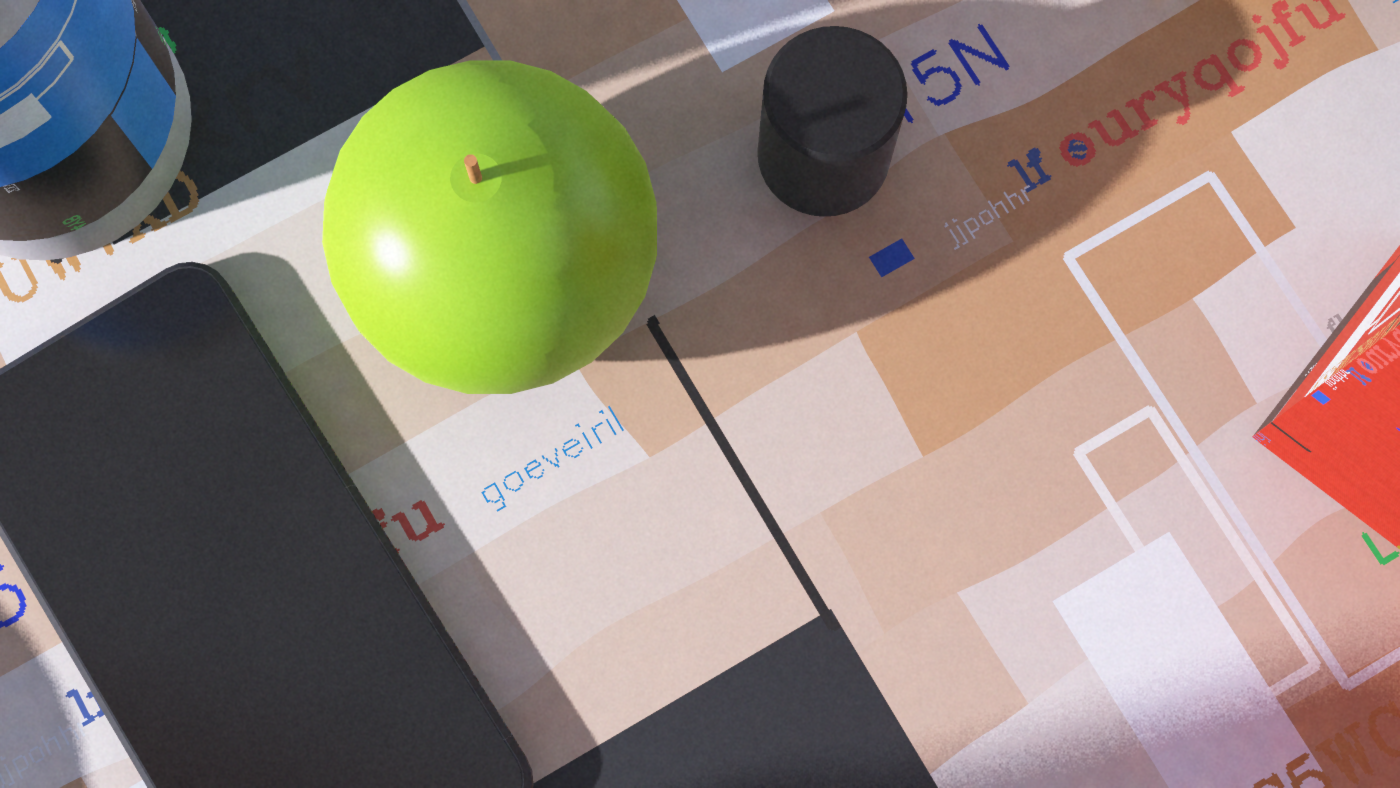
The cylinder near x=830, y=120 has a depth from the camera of 42.9 centimetres.
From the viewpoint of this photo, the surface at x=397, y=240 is 40.0 centimetres away.
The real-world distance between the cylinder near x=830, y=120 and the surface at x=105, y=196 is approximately 16.0 centimetres.
